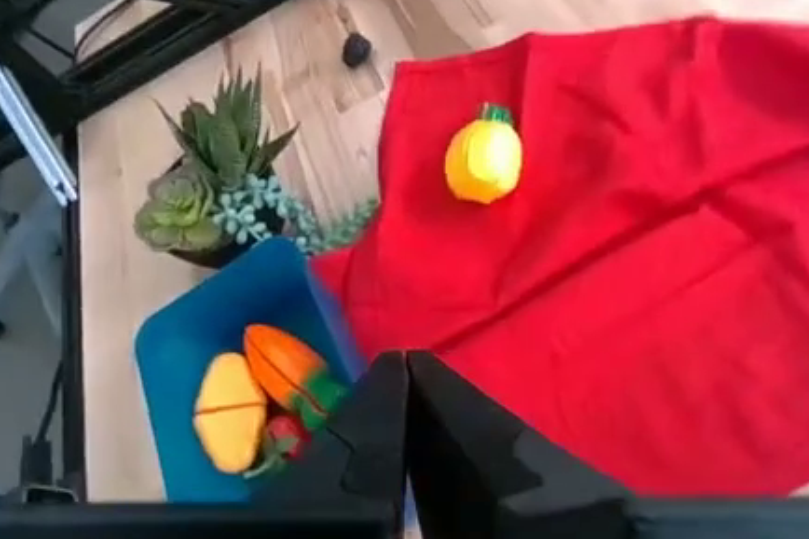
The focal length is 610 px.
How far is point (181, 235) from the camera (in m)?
0.416
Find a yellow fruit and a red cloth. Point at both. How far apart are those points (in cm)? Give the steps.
Yellow fruit: at (232, 400), depth ≈ 38.2 cm
Red cloth: at (679, 301), depth ≈ 33.3 cm
Difference in the image plane ≈ 26.5 cm
Depth difference = 38.2 − 33.3 = 4.9 cm
Distance = √(difference in the image plane² + depth difference²) = √(26.5² + 4.9²) = 26.9 cm
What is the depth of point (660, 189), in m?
0.348
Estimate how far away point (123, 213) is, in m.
0.561
